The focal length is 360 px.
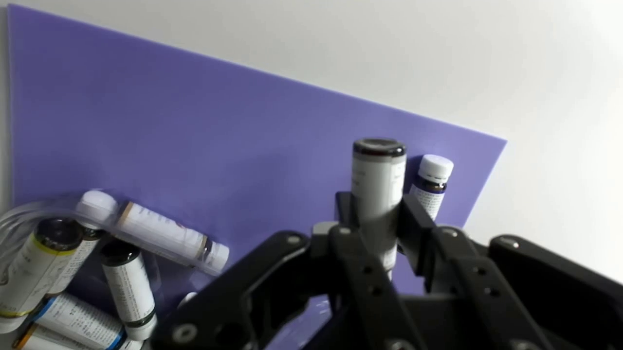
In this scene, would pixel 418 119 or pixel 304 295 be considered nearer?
pixel 304 295

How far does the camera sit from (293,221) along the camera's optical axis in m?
0.269

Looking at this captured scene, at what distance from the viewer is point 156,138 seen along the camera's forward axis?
8.87 inches

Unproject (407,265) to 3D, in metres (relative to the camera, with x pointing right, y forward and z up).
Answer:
(0.082, 0.310, -0.078)

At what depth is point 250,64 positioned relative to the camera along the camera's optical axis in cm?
21.6

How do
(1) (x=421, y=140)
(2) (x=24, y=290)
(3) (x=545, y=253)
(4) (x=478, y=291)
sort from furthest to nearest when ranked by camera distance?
(1) (x=421, y=140) > (2) (x=24, y=290) > (3) (x=545, y=253) > (4) (x=478, y=291)

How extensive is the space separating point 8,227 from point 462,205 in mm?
322

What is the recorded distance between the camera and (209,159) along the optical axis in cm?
23.7

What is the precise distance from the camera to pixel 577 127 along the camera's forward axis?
0.281 meters

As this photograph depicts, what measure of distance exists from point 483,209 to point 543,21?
0.146 metres

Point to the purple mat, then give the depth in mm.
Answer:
[195,126], 226 mm

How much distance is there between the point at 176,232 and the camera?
236 millimetres

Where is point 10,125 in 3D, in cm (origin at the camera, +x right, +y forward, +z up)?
(-17.6, 20.8, 3.0)

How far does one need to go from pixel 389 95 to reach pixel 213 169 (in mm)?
128

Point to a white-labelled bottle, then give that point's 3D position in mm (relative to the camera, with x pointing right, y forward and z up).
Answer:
(378,178), at (27, 149, -1)

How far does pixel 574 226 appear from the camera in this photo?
1.078ft

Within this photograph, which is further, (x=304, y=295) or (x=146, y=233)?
(x=146, y=233)

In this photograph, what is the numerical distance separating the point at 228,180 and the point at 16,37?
0.137 m

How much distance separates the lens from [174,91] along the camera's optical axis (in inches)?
8.44
